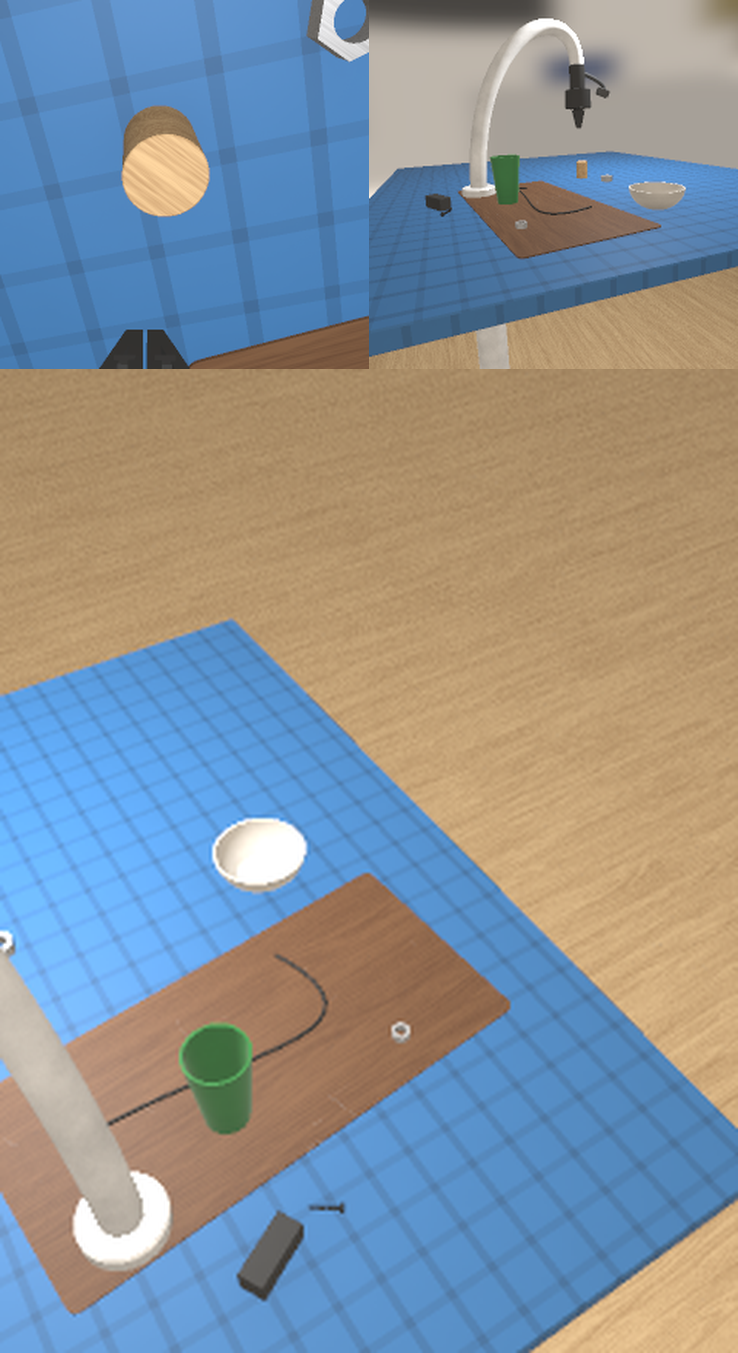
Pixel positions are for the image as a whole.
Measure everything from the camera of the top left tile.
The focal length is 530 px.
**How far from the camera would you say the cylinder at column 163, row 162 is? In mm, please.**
~219 mm

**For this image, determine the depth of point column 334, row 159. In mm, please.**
~286 mm

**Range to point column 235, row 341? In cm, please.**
~32.1 cm

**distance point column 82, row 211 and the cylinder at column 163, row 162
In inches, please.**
~3.3 in

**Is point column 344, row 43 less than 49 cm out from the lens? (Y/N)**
Y

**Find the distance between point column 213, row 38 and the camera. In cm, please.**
~25.9 cm

